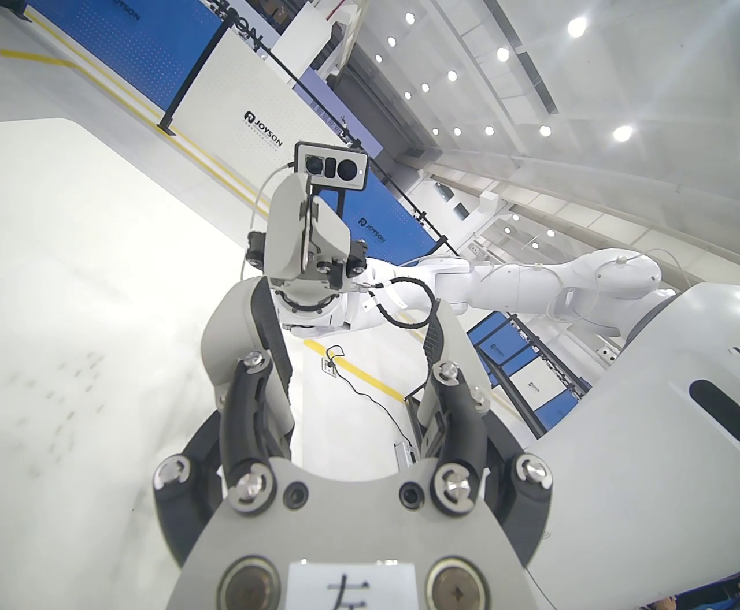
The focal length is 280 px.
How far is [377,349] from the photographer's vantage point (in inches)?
109.84

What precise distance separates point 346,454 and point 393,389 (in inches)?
40.42

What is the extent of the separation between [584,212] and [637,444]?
821.5cm

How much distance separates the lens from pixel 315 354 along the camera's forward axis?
1936 millimetres

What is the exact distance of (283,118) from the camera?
2466mm

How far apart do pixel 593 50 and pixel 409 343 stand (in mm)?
6477

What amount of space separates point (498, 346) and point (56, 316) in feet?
16.72

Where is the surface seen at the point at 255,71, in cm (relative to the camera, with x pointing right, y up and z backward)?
(-88.7, 199.0, -223.6)

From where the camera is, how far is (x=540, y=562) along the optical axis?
0.29 metres

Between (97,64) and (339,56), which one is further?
(339,56)

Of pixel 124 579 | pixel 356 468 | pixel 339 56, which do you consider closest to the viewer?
pixel 124 579

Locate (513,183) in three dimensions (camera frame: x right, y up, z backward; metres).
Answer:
(4.343, 3.440, -7.608)

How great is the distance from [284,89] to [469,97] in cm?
769.5

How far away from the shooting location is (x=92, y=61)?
6.599 feet

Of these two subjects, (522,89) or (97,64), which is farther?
(522,89)

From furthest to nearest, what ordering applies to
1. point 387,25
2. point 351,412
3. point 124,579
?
point 387,25 > point 351,412 > point 124,579

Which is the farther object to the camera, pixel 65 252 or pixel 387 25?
pixel 387 25

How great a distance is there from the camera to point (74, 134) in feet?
1.46

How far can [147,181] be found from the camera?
1.738ft

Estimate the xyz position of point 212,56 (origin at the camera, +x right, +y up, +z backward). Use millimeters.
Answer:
(-1226, 2071, -2146)

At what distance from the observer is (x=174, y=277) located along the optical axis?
0.42 meters

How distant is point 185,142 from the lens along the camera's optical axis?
2558 millimetres

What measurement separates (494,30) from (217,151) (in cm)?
718.0
